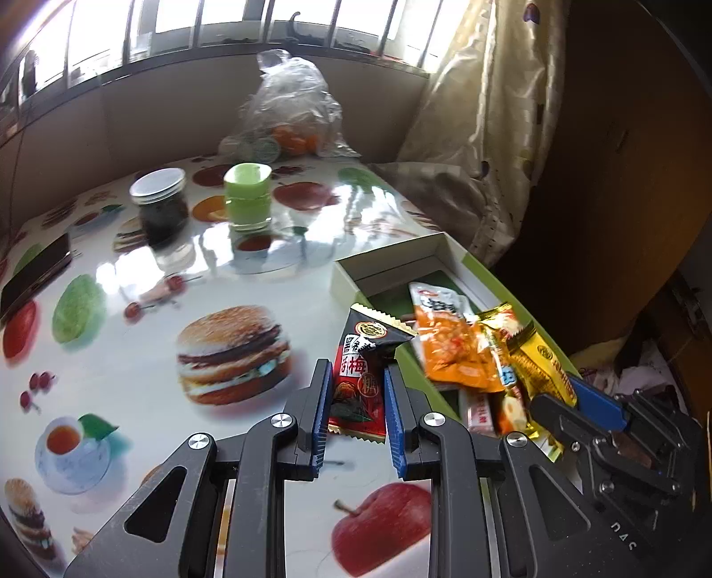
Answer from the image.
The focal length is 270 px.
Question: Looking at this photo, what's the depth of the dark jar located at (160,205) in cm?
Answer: 23.6 centimeters

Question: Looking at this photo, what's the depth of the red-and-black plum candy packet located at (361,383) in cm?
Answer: 10.8 centimeters

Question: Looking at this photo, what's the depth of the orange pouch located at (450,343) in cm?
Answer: 20.3 centimeters

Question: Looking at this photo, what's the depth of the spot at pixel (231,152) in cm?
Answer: 38.0 centimeters

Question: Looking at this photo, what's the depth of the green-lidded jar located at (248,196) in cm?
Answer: 25.6 centimeters

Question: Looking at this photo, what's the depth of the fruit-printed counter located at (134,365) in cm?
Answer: 16.3 centimeters

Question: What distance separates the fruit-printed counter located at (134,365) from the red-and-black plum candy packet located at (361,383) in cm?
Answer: 18.9 centimeters

